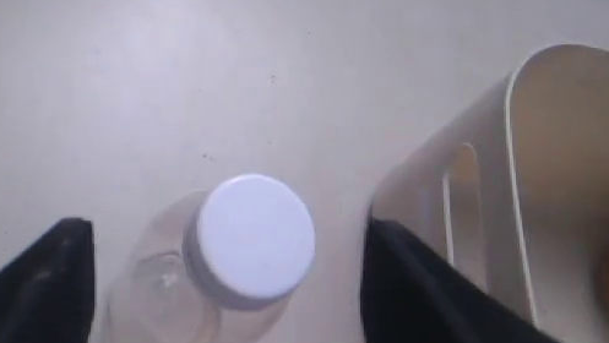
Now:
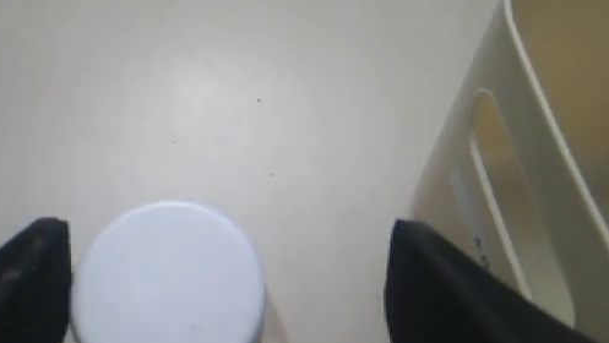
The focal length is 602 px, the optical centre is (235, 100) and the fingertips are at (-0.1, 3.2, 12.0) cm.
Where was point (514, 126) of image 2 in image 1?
[484, 180]
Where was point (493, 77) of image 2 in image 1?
[478, 138]
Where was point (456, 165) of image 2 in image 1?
[426, 185]
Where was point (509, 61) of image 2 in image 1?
[495, 132]
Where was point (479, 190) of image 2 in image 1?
[440, 207]
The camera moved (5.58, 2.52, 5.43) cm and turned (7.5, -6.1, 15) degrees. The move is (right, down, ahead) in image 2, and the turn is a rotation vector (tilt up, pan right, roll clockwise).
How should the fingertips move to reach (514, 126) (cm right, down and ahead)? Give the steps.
In image 1: (484, 180)
Lens distortion: small
Without the rotation = (484, 180) rotated by (-7.5, 6.1, -15) degrees = (592, 186)
Disparity in x = 592 - 514 = 78 px
Pixels from centre = 592 - 235 = 357 px
Depth = (focal length × move right - pixels from centre × move ahead) / disparity = (602 × 5.58 - 357 × 5.43) / 78 = (3359.16 - 1938.51) / 78 = 1420.65 / 78 = 18.2 cm
Right of the camera = (x - centre x) × depth / focal length = (514 - 235) × 18.2 / 602 = 8.4 cm
Down from the camera = (y - centre y) × depth / focal length = (126 - 100) × 18.2 / 602 = 0.8 cm
Offset = (right, down, depth) - fingertips = (8.4, 0.8, 18.2) - (-0.1, 3.2, 12.0) = (8.5, -2.4, 6.2) cm
If I closed now, would that point be between the fingertips? no
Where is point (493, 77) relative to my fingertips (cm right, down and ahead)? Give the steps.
In image 1: (478, 138)
Lens distortion: small
Without the rotation = (478, 138) rotated by (-7.5, 6.1, -15) degrees = (571, 144)
Disparity in x = 571 - 493 = 78 px
Pixels from centre = 571 - 235 = 336 px
Depth = (focal length × move right - pixels from centre × move ahead) / disparity = (602 × 5.58 - 336 × 5.43) / 78 = (3359.16 - 1824.48) / 78 = 1534.68 / 78 = 19.7 cm
Right of the camera ≈ 8.3 cm
Down from the camera ≈ -0.7 cm
Offset = (right, down, depth) - fingertips = (8.3, -0.7, 19.7) - (-0.1, 3.2, 12.0) = (8.4, -3.9, 7.7) cm
If I closed now, would that point be between the fingertips? no
